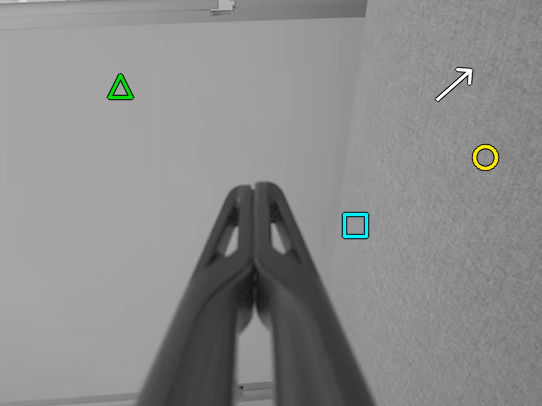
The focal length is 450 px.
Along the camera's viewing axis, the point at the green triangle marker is seventy-one centimetres out.
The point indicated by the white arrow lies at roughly twenty-two centimetres from the camera.
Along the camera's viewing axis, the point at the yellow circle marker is twenty-one centimetres out.
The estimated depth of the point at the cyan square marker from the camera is forty-three centimetres.
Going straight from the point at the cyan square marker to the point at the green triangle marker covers forty-eight centimetres.
